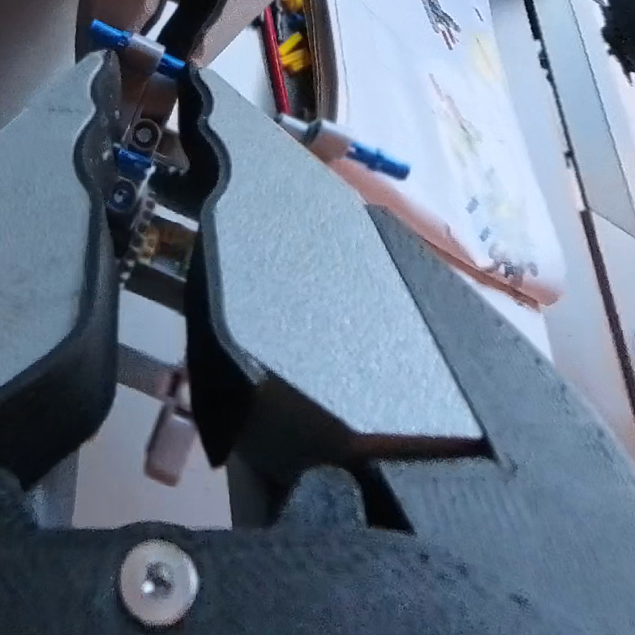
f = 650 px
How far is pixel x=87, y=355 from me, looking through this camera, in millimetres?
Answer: 72 mm
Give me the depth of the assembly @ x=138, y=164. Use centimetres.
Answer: 13.3 cm
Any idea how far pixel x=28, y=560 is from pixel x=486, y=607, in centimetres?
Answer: 3.5 cm
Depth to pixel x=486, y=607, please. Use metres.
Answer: 0.061 m
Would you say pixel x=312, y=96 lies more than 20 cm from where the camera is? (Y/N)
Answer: Y
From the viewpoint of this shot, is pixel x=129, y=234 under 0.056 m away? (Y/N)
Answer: N
